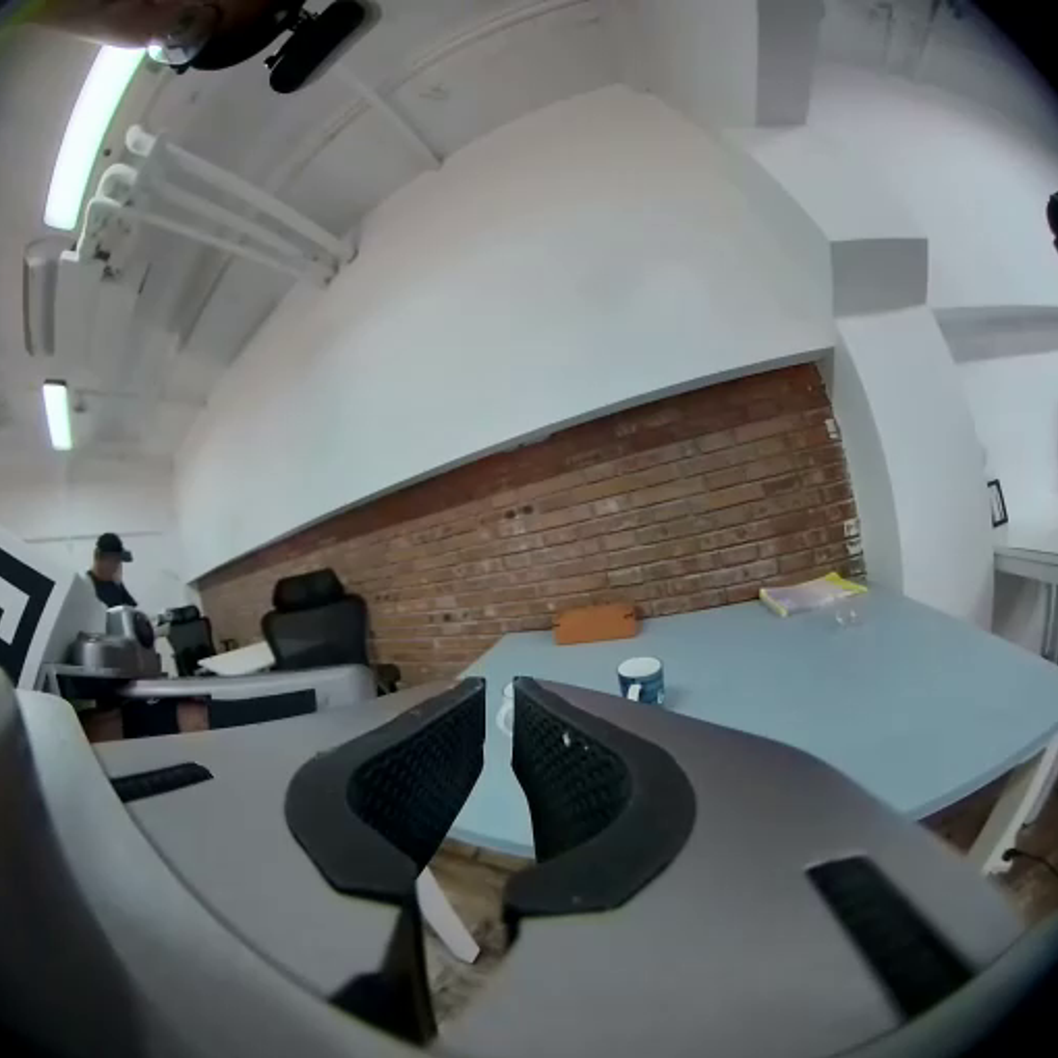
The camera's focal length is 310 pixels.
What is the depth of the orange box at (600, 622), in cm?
88.8
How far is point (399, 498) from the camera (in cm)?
136.8
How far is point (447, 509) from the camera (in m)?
1.252
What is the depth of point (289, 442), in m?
1.574
